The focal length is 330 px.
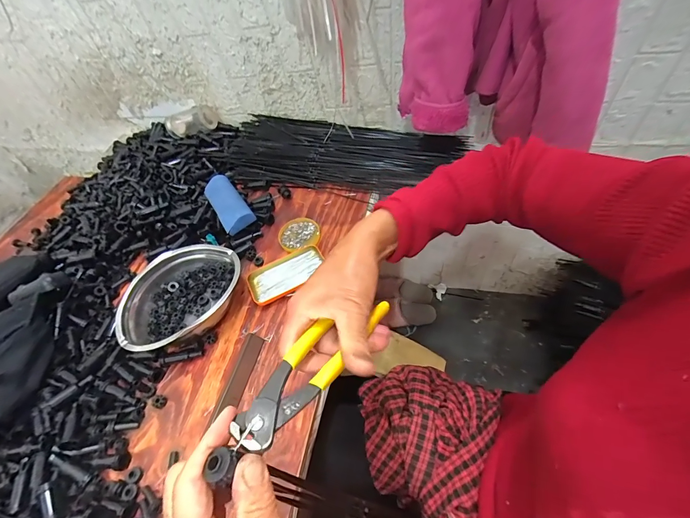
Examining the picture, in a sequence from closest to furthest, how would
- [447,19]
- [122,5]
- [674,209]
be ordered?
1. [674,209]
2. [447,19]
3. [122,5]

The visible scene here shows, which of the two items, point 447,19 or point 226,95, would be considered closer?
point 447,19

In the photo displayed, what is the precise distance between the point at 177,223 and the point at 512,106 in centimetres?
71.5

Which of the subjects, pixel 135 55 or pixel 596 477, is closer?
pixel 596 477

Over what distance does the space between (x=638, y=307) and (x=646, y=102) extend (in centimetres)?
80.1

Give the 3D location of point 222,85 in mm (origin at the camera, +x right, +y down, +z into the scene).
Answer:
(-335, -473, 900)

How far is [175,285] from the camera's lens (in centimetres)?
62.2

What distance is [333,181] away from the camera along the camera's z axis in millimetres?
772

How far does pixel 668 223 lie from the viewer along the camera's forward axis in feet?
0.68

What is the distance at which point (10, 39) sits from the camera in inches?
37.04

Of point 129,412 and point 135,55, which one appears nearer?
point 129,412

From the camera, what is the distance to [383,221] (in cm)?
30.2

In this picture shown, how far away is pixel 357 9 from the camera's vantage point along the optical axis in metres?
0.66

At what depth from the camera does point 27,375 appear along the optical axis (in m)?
0.50

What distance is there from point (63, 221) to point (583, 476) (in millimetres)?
1046

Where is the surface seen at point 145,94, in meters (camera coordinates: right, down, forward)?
(-0.594, -0.489, 0.984)

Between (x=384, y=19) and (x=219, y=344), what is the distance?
71.1 centimetres

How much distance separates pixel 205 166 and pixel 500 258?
1.06 m

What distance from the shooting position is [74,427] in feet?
1.58

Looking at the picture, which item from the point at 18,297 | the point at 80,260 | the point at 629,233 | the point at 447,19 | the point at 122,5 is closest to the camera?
the point at 629,233

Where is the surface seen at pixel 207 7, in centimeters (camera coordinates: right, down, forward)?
(-31.3, -57.0, 74.9)

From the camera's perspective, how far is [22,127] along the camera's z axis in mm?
1258

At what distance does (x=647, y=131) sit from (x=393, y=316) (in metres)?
0.93
